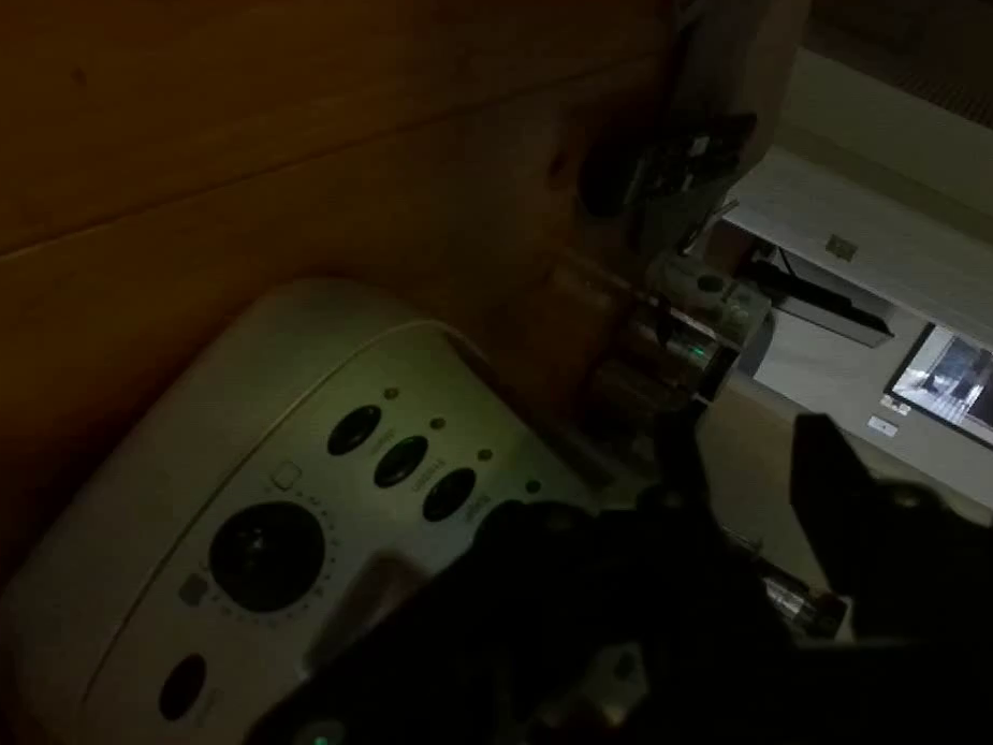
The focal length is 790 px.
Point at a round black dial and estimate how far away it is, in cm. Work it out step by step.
Position in the image: (266, 556)
Edge pixels: (232, 517), (306, 591)
Apparent span = √((306 - 232)² + (591 - 517)²) = 105 px
True span ≈ 2.6 cm
Distance from the camera = focal length × true span / apparent span = 790 × 2.6 / 105 = 19.6 cm
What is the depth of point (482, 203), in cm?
32.9
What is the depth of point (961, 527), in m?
0.121
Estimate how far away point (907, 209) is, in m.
1.565
